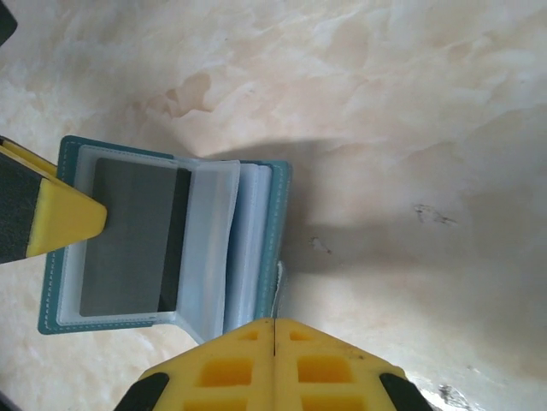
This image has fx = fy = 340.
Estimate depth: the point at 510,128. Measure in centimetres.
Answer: About 12.6 cm from the camera.
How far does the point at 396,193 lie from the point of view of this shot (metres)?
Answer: 0.147 m or so.
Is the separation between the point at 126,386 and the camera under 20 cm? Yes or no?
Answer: no
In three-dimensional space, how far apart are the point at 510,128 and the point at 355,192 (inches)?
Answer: Best guess: 2.5 in.
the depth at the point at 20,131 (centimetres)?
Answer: Somewhere near 34.1 cm.
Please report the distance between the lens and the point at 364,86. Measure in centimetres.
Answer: Somewhere near 15.6 cm.
